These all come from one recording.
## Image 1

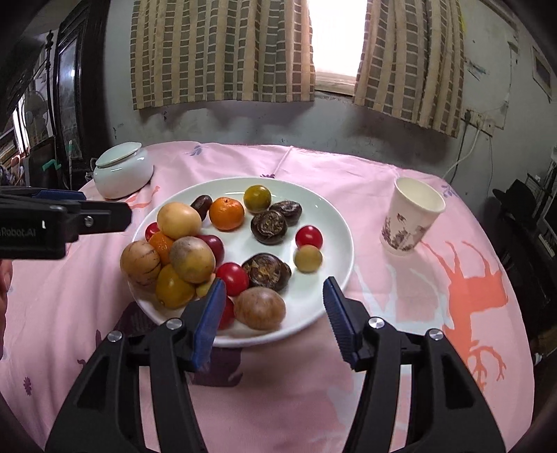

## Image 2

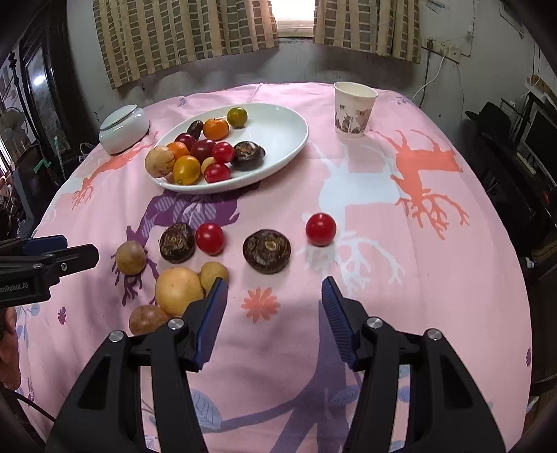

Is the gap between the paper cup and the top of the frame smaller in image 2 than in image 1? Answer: Yes
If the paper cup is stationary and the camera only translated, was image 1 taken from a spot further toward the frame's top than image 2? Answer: Yes
